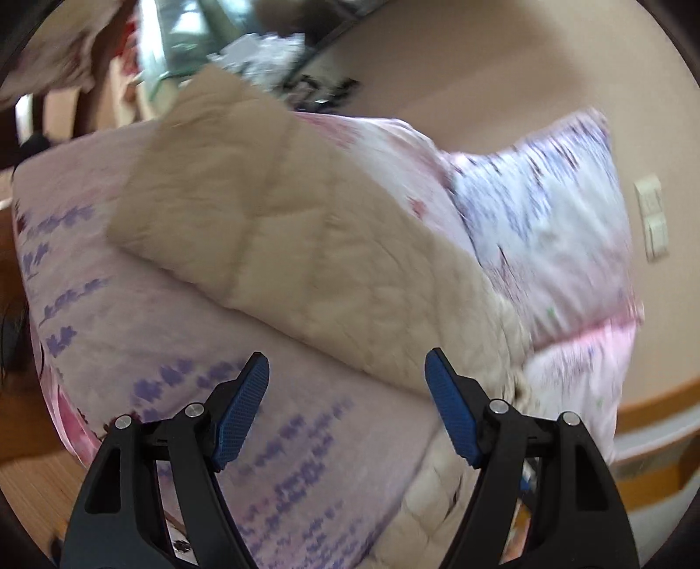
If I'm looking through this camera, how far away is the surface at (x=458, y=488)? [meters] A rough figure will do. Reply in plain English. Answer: The camera is 0.20 metres from the surface at (x=458, y=488).
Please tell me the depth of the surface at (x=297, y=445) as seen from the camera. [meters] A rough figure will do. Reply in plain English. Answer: About 0.13 metres from the camera.
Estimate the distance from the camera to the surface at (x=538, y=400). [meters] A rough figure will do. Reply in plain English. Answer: 0.51 metres.
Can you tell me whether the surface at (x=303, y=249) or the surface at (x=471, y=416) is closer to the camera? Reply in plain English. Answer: The surface at (x=471, y=416) is nearer the lens.
